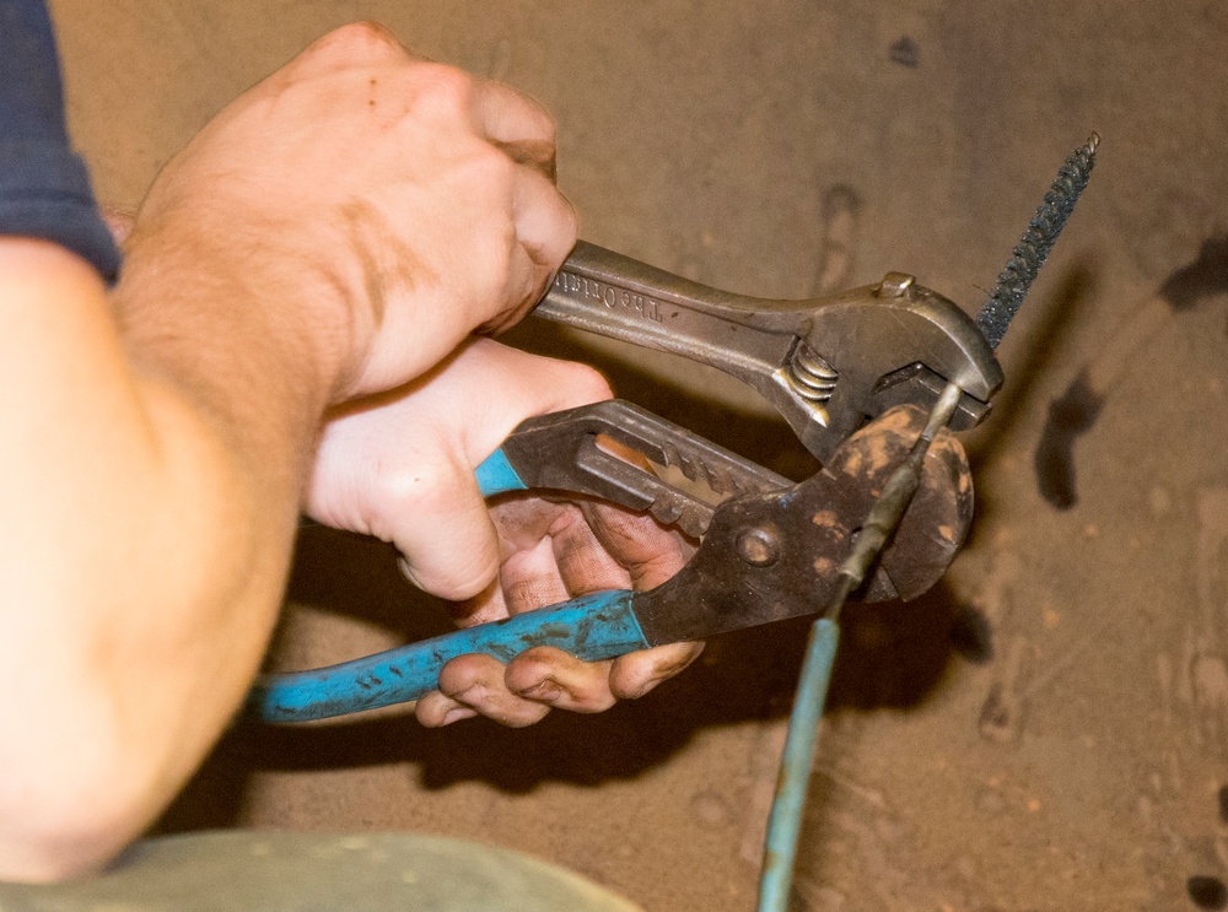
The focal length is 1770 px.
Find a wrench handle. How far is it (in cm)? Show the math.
Location: (664, 312)
Edges: (554, 280), (787, 351)
Apparent size = √((787 - 554)² + (351 - 280)²) = 244 px
True size ≈ 7.9 cm
Distance from the camera = focal length · true size / apparent size = 1770 · 7.9 / 244 = 57.3 cm
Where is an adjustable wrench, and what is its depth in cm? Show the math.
Location: (792, 341)
Edges: (549, 293), (998, 382)
Apparent size = √((998 - 549)² + (382 - 293)²) = 458 px
True size ≈ 14.4 cm
Distance from the camera = focal length · true size / apparent size = 1770 · 14.4 / 458 = 55.7 cm
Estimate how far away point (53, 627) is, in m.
0.375
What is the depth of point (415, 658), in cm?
62.6
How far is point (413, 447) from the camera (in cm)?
58.6
